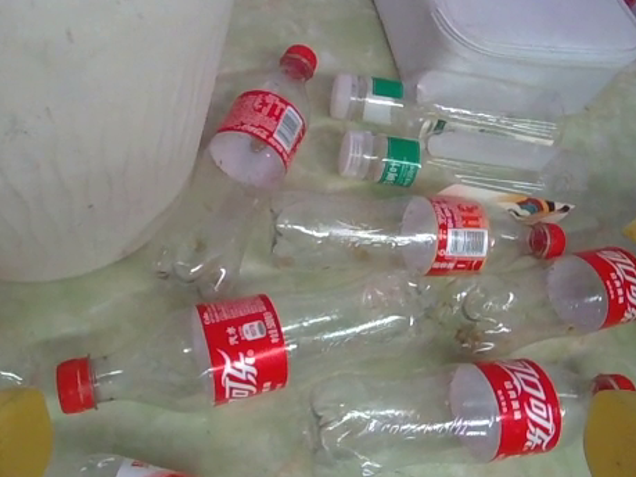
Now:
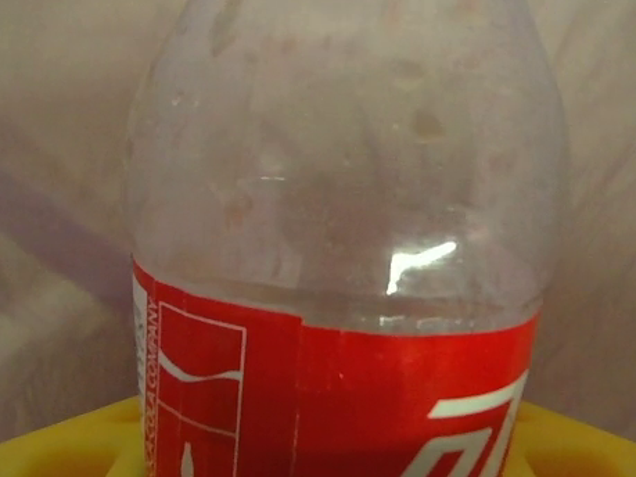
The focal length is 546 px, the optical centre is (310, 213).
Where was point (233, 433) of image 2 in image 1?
moved
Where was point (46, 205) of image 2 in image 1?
out of view
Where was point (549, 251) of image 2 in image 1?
out of view
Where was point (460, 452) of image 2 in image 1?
on the gripper
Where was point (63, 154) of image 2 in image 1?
out of view
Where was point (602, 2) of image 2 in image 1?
out of view
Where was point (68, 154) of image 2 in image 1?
out of view
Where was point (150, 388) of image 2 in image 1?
on the gripper
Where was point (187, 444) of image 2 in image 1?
on the gripper
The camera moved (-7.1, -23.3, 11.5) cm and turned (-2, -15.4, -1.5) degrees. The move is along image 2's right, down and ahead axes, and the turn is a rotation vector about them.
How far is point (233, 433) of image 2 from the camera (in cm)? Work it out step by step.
Same point in image 1: it moved, so can't triangulate
Estimated depth ≈ 5.3 cm
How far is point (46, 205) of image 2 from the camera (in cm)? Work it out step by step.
Same point in image 1: out of view, so can't triangulate
Estimated depth ≈ 18.2 cm
